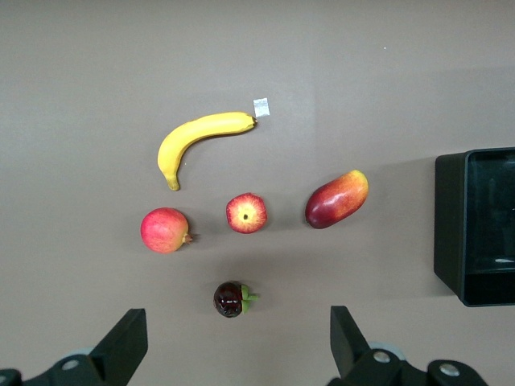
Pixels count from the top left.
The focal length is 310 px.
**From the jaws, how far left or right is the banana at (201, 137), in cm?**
8.8 centimetres left

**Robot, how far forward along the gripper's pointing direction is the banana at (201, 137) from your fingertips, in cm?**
36.9 centimetres

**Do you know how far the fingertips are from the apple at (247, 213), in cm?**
33.5 centimetres

